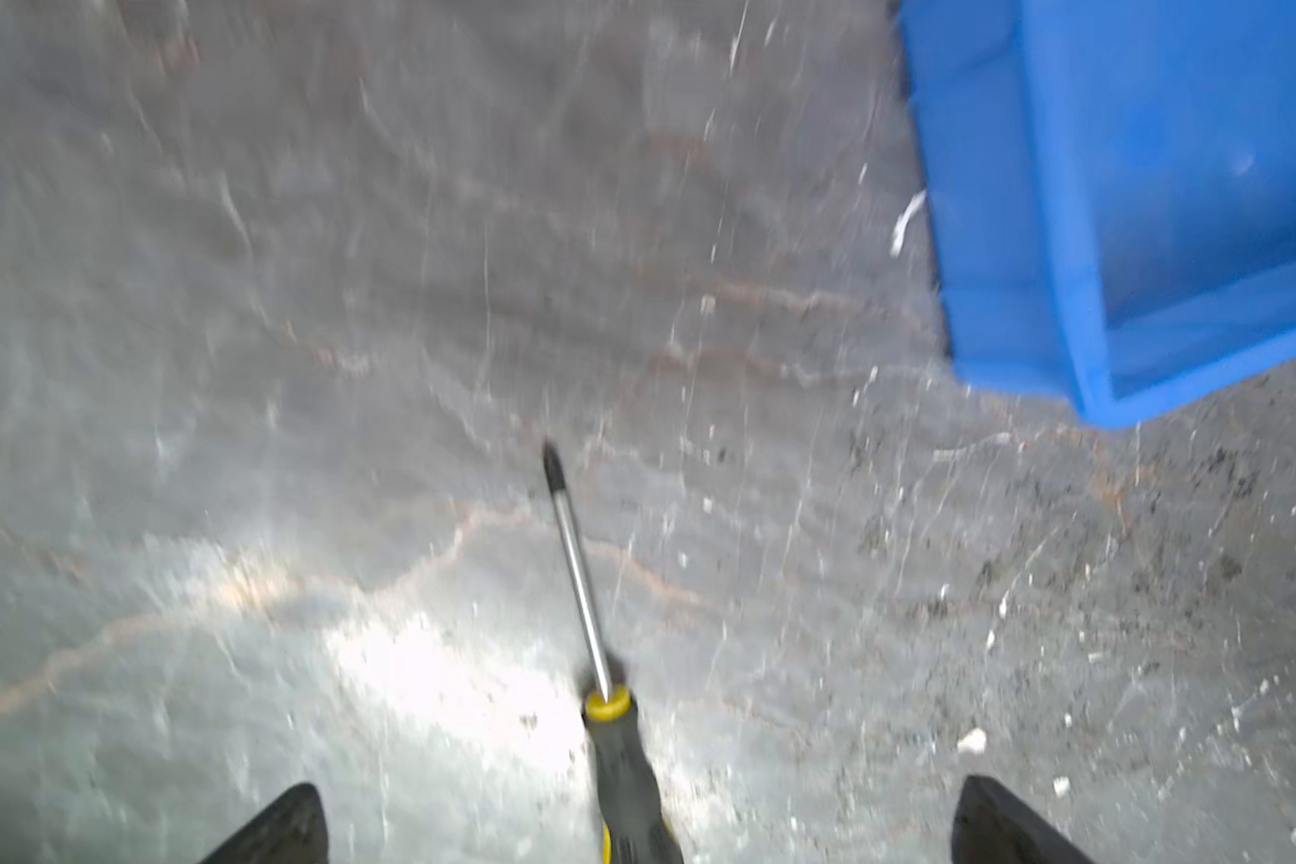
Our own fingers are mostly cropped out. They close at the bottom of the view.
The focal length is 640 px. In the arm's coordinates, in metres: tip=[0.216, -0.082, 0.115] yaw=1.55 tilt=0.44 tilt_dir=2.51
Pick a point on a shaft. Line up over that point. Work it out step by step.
Shaft: pixel (552, 462)
Spot straight below the gripper: (544, 607)
Offset right in the image ≈ 0.004 m
Offset up in the image ≈ 0.043 m
Image right, in the arm's axes = (cos(yaw), sin(yaw)) = (cos(1.55), sin(1.55)) = (0.021, 1.000)
Image up, in the arm's axes = (-sin(yaw), cos(yaw)) = (-1.000, 0.021)
Move = offset right × image right + offset up × image up = 0.004 × (0.021, 1.000) + 0.043 × (-1.000, 0.021) = (-0.043, 0.005) m
Target = tip + move = (0.216, -0.082) + (-0.043, 0.005) = (0.173, -0.077) m
Distance to move = √((-0.043)² + 0.005²) = 0.043 m
Lined up to begin with (within 0.02 m)? 0.043 ≥ 0.02, so no
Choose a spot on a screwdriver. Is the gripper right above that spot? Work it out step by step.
Screwdriver: pixel (640, 855)
Spot straight below the gripper: (544, 607)
Offset right in the image ≈ 0.026 m
Offset up in the image ≈ -0.070 m
Image right, in the arm's axes = (cos(yaw), sin(yaw)) = (cos(1.55), sin(1.55)) = (0.021, 1.000)
Image up, in the arm's axes = (-sin(yaw), cos(yaw)) = (-1.000, 0.021)
Move = offset right × image right + offset up × image up = 0.026 × (0.021, 1.000) + (-0.070) × (-1.000, 0.021) = (0.071, 0.025) m
Target = tip + move = (0.216, -0.082) + (0.071, 0.025) = (0.287, -0.057) m
Distance to move = √(0.071² + 0.025²) = 0.075 m
Lined up (within 0.02 m)? 0.075 ≥ 0.02, so no
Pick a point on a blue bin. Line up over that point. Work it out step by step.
Blue bin: pixel (1232, 124)
Spot straight below the gripper: (544, 607)
Offset right in the image ≈ 0.254 m
Offset up in the image ≈ 0.153 m
Image right, in the arm's axes = (cos(yaw), sin(yaw)) = (cos(1.55), sin(1.55)) = (0.021, 1.000)
Image up, in the arm's axes = (-sin(yaw), cos(yaw)) = (-1.000, 0.021)
Move = offset right × image right + offset up × image up = 0.254 × (0.021, 1.000) + 0.153 × (-1.000, 0.021) = (-0.148, 0.257) m
Target = tip + move = (0.216, -0.082) + (-0.148, 0.257) = (0.068, 0.175) m
Distance to move = √((-0.148)² + 0.257²) = 0.297 m
Lined up to begin with (within 0.02 m)? 0.297 ≥ 0.02, so no
